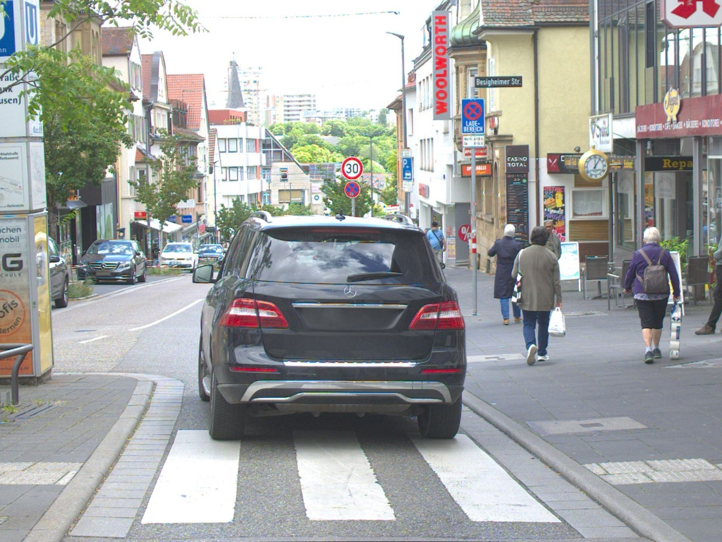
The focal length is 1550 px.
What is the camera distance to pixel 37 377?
16092mm

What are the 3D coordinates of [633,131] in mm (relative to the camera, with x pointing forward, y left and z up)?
(39821, -7040, 3569)

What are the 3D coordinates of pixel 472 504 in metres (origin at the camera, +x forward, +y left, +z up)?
(9.29, -0.67, -1.39)

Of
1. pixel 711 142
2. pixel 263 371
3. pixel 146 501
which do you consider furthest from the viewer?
pixel 711 142

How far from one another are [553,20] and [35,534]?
128ft

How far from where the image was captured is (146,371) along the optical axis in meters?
18.1

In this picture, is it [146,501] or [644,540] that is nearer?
[644,540]

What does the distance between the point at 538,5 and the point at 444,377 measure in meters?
36.1

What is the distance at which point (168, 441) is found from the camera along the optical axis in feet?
39.3

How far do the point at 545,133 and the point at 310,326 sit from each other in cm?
3536

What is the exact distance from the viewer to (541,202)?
1790 inches

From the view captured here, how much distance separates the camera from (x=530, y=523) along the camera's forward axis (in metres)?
8.69

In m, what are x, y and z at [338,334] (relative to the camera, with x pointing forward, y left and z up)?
(10.93, 0.16, -0.45)

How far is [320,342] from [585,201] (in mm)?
35695

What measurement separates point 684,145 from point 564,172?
10.5m

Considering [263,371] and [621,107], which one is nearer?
[263,371]

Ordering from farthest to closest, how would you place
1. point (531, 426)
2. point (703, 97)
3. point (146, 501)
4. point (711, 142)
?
point (703, 97) > point (711, 142) > point (531, 426) > point (146, 501)

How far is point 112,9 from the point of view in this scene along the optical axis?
12939 millimetres

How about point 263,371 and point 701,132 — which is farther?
point 701,132

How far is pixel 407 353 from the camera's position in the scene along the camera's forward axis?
35.9 ft

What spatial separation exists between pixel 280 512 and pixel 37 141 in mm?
8034

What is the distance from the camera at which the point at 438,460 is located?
1108cm

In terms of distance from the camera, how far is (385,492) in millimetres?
9642
